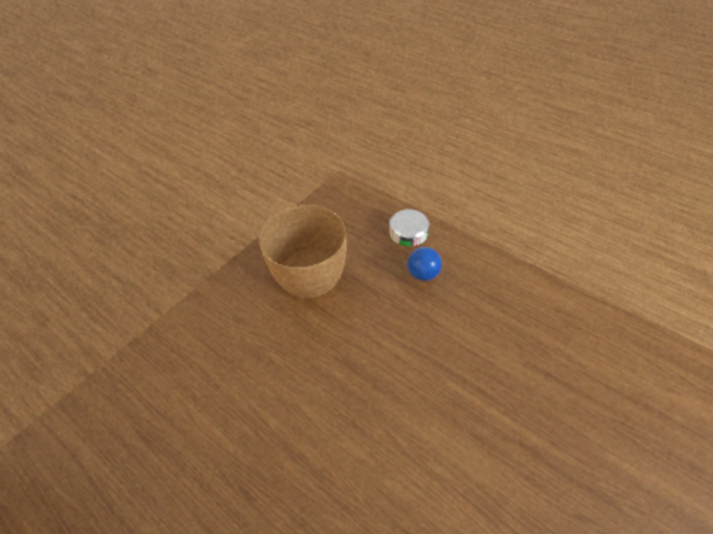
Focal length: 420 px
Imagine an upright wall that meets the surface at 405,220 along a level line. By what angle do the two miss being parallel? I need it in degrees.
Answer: approximately 90 deg
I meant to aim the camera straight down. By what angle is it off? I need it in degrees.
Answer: approximately 39 deg
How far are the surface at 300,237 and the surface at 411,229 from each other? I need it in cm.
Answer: approximately 23.3 centimeters
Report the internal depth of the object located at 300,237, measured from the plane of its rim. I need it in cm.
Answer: approximately 11.1 centimeters
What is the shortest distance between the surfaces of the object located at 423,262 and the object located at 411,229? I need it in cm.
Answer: approximately 4.2 centimeters
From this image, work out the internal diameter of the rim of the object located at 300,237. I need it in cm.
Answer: approximately 15.6 centimeters
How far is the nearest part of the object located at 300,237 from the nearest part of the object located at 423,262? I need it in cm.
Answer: approximately 12.3 centimeters
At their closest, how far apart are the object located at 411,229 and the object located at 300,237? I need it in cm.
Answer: approximately 11.8 centimeters
